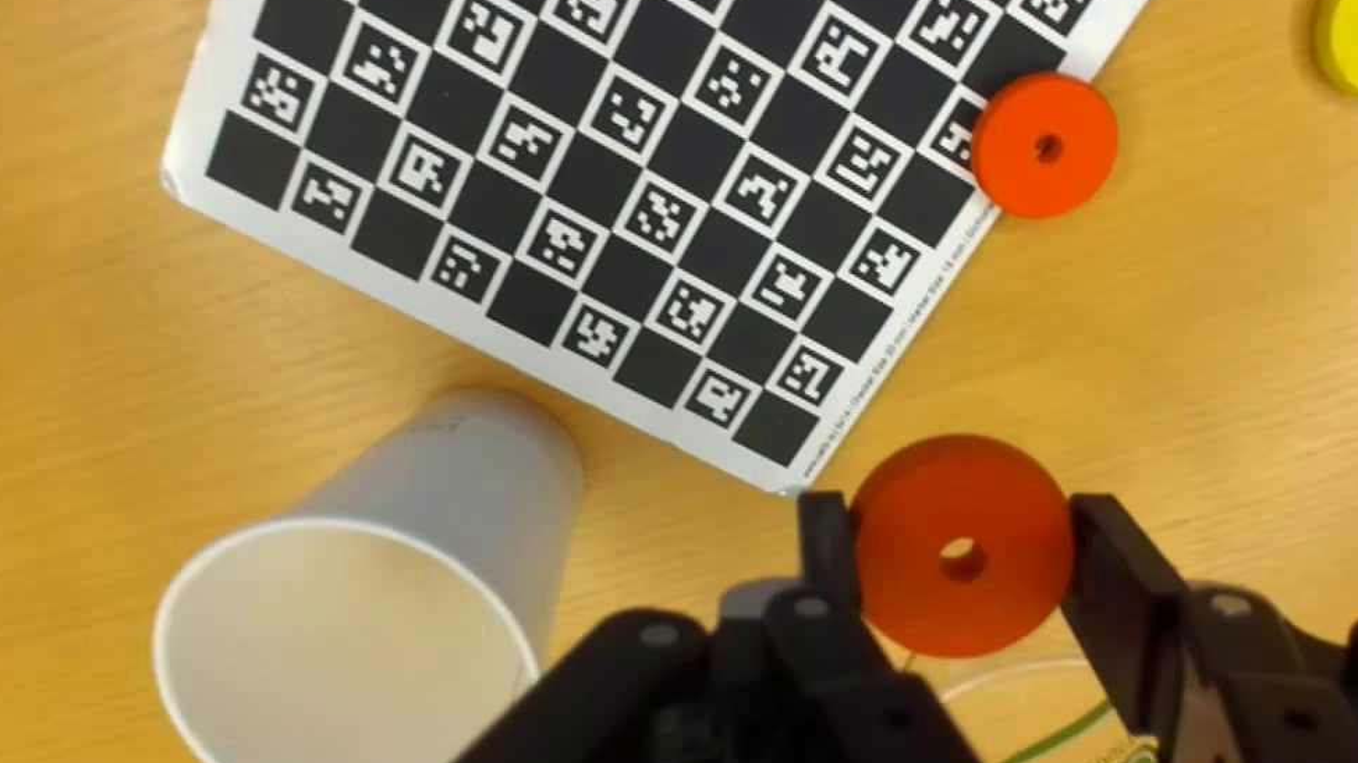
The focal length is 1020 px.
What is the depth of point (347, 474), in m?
0.248
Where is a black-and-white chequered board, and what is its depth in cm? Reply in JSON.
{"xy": [588, 126], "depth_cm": 26.7}
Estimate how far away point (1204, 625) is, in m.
0.122
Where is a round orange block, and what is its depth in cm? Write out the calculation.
Position in the image: (1046, 126)
Endpoints: (982, 116), (1106, 177)
Span in pixels = sqrt((1106 - 982)^2 + (177 - 116)^2) = 138 px
True span: about 3.6 cm
Distance from the camera = focal length * true span / span in pixels = 1020 * 3.6 / 138 = 26.6 cm
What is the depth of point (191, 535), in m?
0.344
